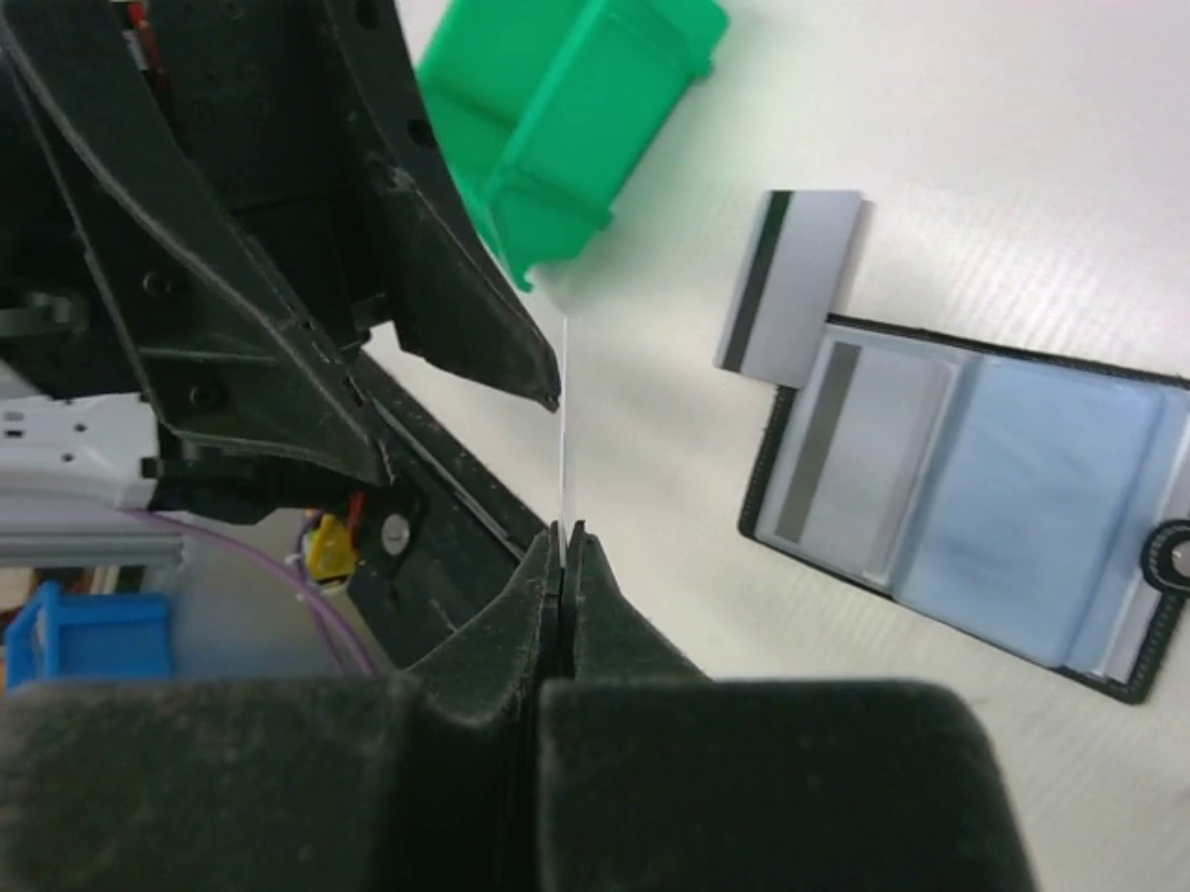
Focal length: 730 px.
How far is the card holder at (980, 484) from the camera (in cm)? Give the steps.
Real size ≈ 14.0 cm
Edge pixels: (770, 421), (1144, 538)
Apparent size = √((1144 − 770)² + (538 − 421)²) = 392 px
Depth = focal length × real size ÷ apparent size = 730 × 14.0 ÷ 392 = 26.1 cm
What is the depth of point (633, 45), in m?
0.34
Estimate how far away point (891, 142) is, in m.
0.30
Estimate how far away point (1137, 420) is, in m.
0.23
